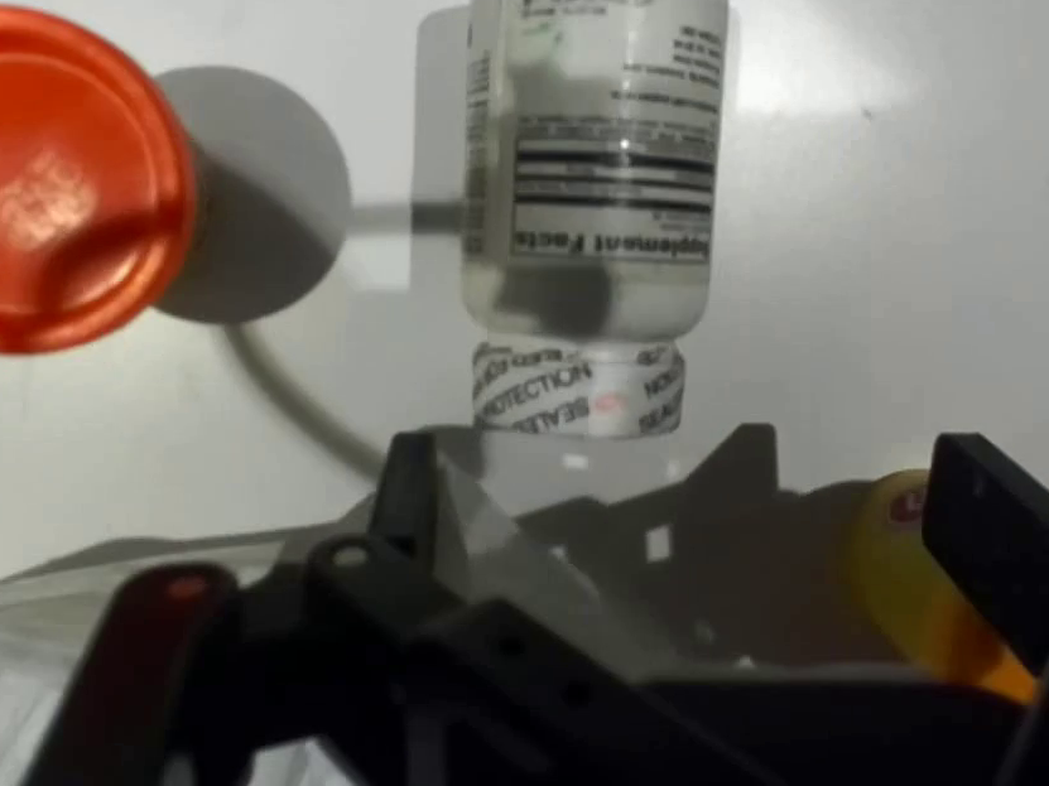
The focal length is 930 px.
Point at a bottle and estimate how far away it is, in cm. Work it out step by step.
Position in the image: (600, 8)
Edge pixels: (466, 177), (713, 194)
Apparent size = sqrt((713 - 466)^2 + (194 - 177)^2) = 248 px
True size ≈ 4.5 cm
Depth = focal length * true size / apparent size = 930 * 4.5 / 248 = 16.9 cm
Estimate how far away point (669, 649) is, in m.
0.211
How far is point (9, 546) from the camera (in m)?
0.195
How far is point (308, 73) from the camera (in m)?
0.188
